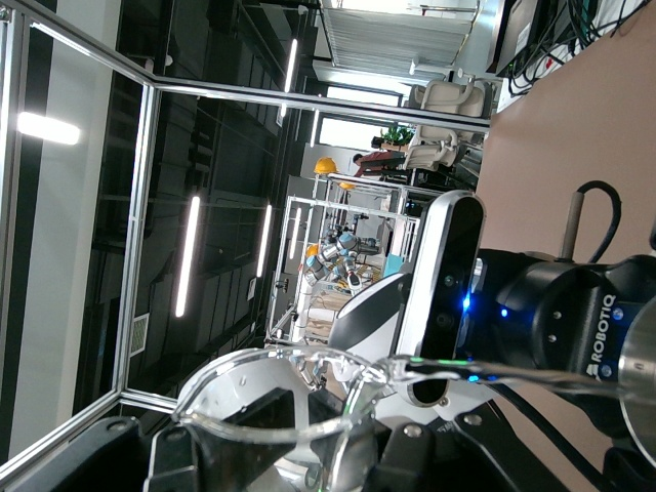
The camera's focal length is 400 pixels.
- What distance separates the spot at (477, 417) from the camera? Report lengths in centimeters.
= 10.0
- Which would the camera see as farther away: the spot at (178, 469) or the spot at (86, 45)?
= spot at (86, 45)
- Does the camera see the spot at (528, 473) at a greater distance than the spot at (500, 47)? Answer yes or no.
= No
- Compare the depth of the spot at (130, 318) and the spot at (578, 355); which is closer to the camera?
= spot at (578, 355)
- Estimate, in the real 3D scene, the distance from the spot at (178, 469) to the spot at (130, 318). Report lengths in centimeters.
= 154.1
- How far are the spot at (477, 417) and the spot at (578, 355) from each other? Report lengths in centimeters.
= 7.3
